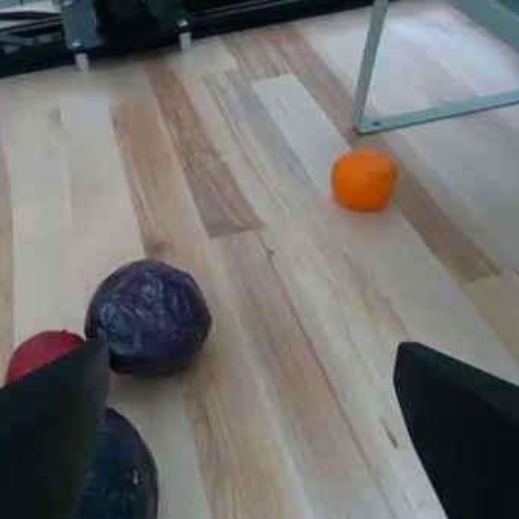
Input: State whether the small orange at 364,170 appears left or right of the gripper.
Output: right
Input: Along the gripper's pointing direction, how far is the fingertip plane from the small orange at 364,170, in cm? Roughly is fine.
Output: 23cm
